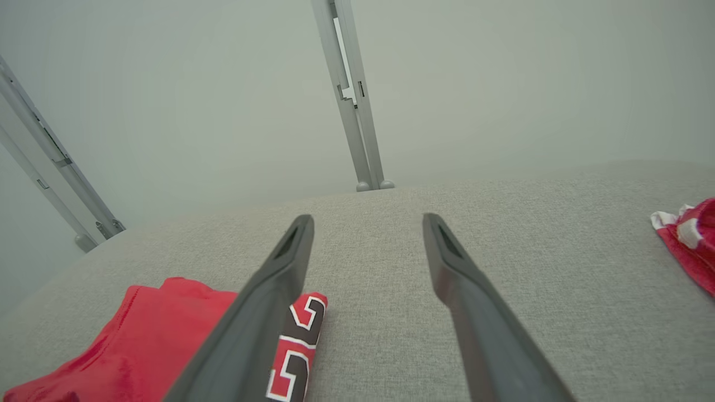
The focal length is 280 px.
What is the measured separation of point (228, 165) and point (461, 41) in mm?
701

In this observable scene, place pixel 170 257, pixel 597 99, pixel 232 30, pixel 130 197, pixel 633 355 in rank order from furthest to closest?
pixel 130 197 > pixel 232 30 > pixel 597 99 > pixel 170 257 > pixel 633 355

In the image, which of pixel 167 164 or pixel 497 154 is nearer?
pixel 497 154

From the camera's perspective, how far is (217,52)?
670 mm

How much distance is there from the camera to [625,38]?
0.512 m

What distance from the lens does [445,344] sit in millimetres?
204

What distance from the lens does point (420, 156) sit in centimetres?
70.9

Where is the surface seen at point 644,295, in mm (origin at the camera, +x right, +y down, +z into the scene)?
(220, 75, 200)

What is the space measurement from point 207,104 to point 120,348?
2.218 feet

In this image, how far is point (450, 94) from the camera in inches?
24.47

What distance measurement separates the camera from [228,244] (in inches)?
15.65

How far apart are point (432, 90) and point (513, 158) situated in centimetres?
26.1

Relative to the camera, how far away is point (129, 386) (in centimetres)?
19.6

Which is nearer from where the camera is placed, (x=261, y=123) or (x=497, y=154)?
(x=497, y=154)

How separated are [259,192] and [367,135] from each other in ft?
1.303

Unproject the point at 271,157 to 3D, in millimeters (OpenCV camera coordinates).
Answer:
(-246, -117, 794)

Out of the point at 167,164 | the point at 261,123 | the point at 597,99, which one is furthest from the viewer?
the point at 167,164

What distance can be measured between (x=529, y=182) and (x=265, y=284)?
1.318 ft

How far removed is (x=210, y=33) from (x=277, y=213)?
0.515m

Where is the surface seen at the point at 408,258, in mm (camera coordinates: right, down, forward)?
(54, 64, 288)

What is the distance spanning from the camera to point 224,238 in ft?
1.366

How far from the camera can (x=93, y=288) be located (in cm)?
38.3

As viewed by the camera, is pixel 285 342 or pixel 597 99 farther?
pixel 597 99
